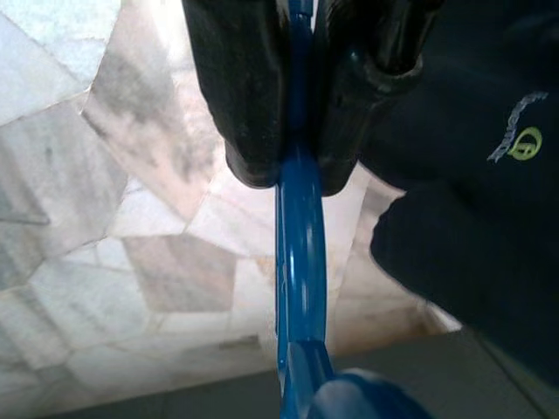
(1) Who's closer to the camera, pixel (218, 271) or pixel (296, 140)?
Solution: Pixel (296, 140).
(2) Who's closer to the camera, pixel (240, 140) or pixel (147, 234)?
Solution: Pixel (240, 140).
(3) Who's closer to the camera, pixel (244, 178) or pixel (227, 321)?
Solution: Pixel (244, 178).
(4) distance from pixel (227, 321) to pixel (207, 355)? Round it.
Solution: Roughly 4 in.
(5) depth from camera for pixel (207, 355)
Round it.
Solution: Roughly 35 in.
